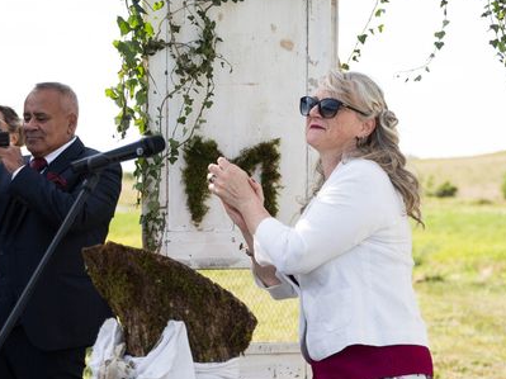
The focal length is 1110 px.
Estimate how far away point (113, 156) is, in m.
3.264
